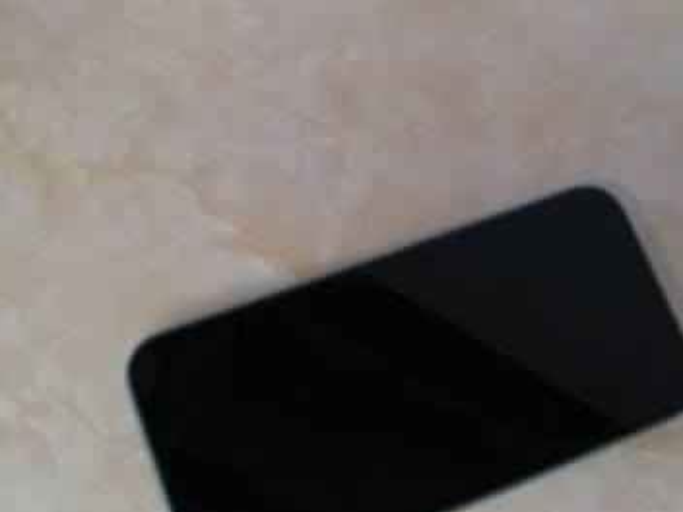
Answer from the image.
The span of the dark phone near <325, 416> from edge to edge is 7 cm.
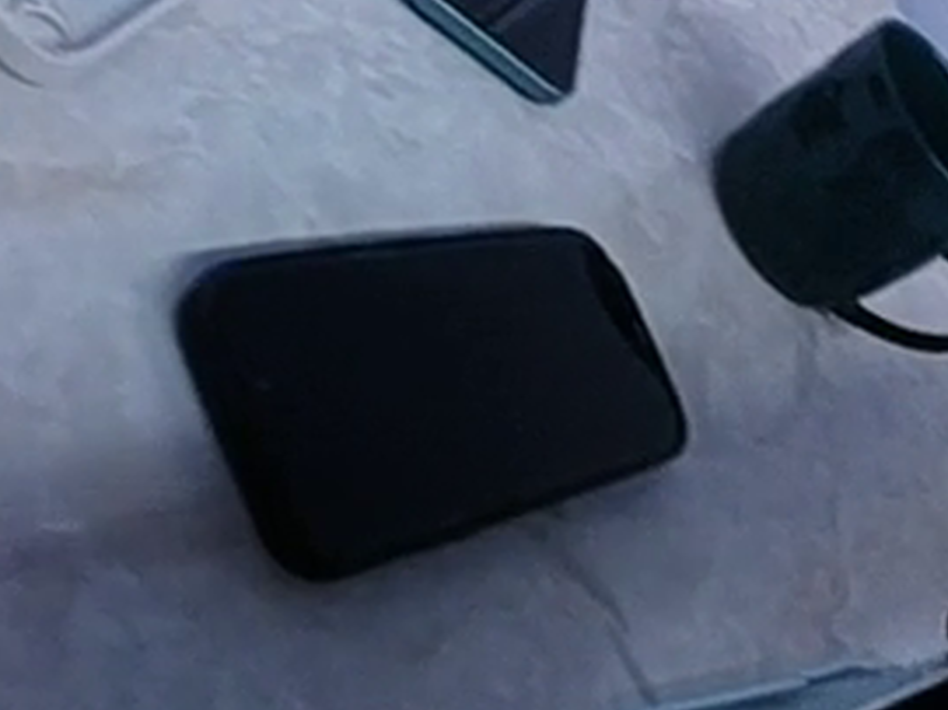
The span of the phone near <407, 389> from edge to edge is 8 cm.
